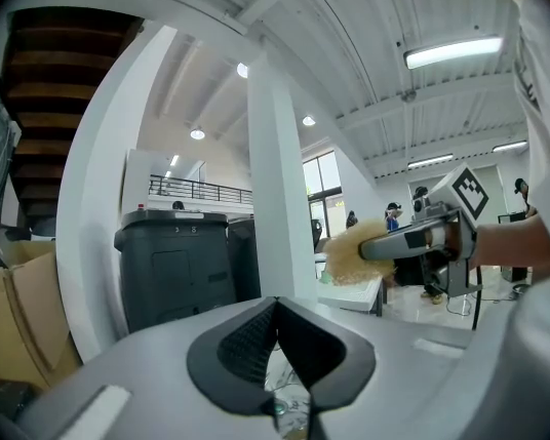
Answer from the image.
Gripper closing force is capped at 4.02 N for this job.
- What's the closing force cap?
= The closing force is capped at 4.02 N.
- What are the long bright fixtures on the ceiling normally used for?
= Lighting the room
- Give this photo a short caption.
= Gripper view of a white-walled workshop
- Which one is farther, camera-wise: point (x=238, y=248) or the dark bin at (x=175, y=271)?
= point (x=238, y=248)
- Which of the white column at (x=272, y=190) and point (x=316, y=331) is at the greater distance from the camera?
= white column at (x=272, y=190)
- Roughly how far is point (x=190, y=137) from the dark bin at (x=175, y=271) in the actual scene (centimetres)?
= 535
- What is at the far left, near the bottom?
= Brown cardboard
